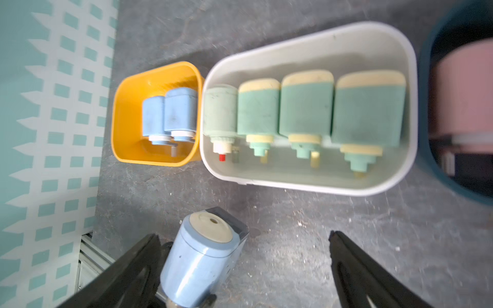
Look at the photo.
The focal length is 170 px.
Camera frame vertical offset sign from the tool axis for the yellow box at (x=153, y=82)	Up
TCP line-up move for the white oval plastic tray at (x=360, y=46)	Right: 5.1 in, up: 3.8 in
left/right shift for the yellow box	Left: 7.4 in
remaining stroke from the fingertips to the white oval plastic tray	6.2 in
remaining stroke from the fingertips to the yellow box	12.3 in
